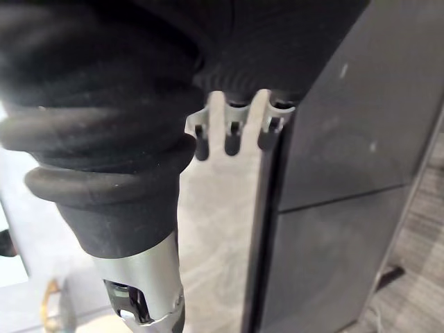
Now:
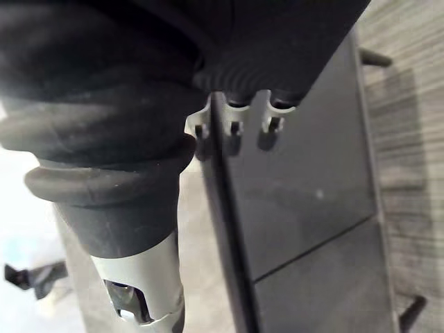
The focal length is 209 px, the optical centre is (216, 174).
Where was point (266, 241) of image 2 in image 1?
[304, 178]
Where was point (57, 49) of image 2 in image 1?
on the gripper
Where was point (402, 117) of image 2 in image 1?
out of view
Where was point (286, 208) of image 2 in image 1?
[336, 151]
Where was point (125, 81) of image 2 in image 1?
on the gripper
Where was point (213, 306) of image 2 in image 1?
[236, 223]
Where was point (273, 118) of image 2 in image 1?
on the gripper
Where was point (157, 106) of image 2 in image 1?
on the gripper
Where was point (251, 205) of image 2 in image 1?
[306, 136]
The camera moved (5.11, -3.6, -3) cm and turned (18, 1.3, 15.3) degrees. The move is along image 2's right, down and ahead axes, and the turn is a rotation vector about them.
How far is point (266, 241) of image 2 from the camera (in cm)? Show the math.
Match in image 1: (304, 178)
Lens distortion: small
Corrected for the turn = (304, 178) rotated by (-18, -1.3, -15.3) degrees = (309, 221)
Disparity in x = 309 − 266 = 43 px
Pixels from centre = 309 − 216 = 93 px
Depth = (focal length × move right − pixels from centre × move ahead) ÷ disparity = (209 × 5.11 − 93 × (-3)) ÷ 43 = (1067.99 − (-279)) ÷ 43 = 1346.99 ÷ 43 = 31.3 cm
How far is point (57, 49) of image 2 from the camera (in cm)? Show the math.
Match in image 1: it moves with the camera, so can't triangulate
Depth ≈ 3.7 cm
